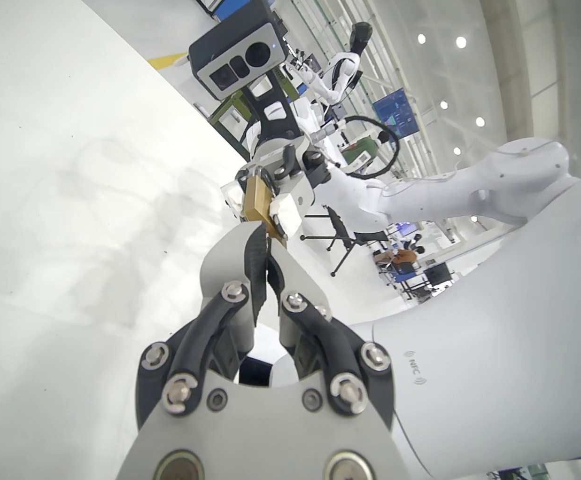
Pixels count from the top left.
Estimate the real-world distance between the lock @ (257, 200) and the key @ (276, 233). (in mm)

Roughly 22 mm.

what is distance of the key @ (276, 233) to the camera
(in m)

Roughly 0.133 m.

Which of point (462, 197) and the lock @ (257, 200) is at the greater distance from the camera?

Point (462, 197).

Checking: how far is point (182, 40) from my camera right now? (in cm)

Roughly 251.0 cm.

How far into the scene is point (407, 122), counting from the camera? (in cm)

Roughly 469.6 cm.

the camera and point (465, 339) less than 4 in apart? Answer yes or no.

No.

